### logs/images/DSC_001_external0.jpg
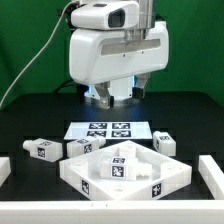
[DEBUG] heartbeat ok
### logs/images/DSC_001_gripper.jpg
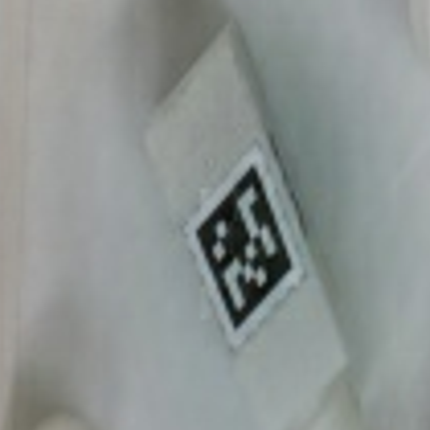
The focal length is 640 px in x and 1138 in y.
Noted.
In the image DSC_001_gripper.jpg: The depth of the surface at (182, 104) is 177 mm.
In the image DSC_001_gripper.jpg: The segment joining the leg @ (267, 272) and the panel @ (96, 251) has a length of 64 mm.
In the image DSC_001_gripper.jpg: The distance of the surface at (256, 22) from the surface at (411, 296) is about 72 mm.
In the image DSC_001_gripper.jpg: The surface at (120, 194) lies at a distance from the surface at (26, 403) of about 53 mm.
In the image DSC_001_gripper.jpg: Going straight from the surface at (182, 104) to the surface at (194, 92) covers 4 mm.
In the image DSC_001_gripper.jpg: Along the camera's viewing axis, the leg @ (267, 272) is 181 mm out.
